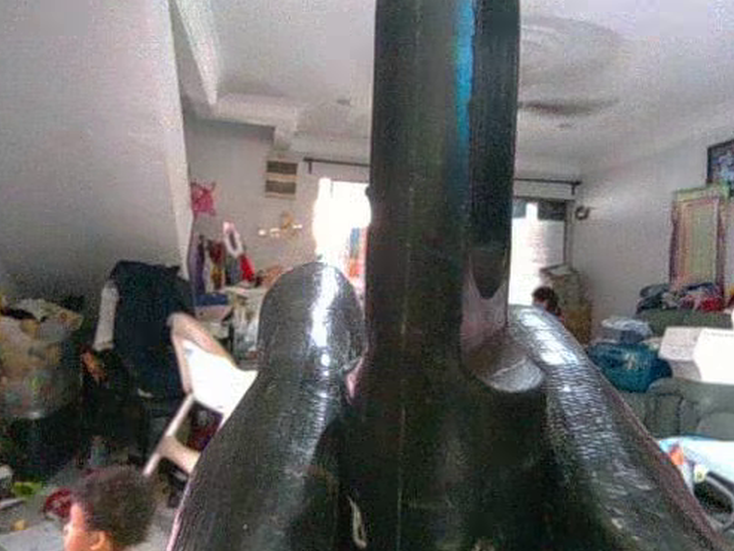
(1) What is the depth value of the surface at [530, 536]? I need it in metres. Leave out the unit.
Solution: 0.06
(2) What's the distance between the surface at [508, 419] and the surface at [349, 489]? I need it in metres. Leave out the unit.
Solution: 0.02
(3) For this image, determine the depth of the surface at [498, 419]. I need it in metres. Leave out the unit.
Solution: 0.06
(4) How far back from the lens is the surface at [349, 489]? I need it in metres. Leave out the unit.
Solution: 0.06
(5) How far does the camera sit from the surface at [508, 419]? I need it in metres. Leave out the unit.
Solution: 0.06
